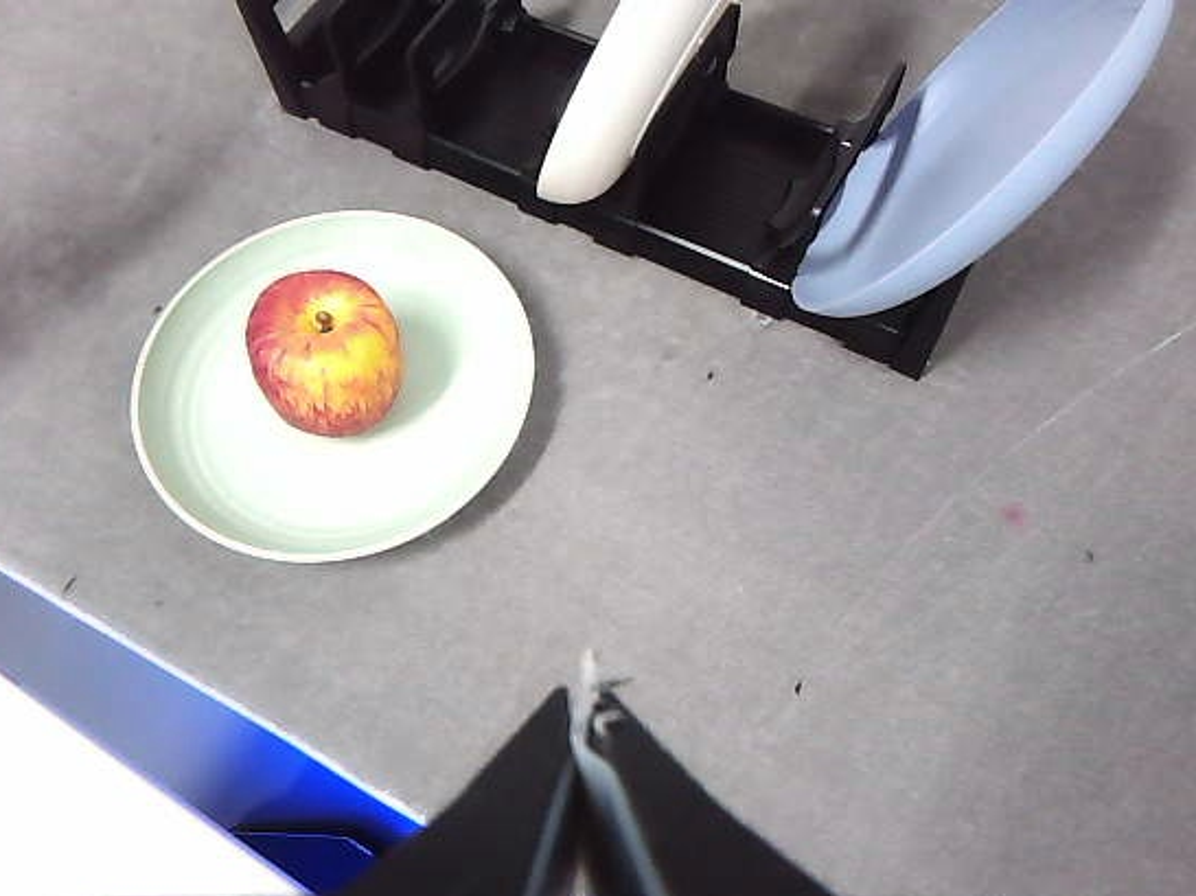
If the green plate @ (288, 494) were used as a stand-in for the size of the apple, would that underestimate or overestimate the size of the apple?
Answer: Overestimate
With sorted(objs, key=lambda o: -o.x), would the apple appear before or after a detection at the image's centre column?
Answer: After
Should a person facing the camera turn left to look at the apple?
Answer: No
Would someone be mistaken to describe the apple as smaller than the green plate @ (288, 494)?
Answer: No
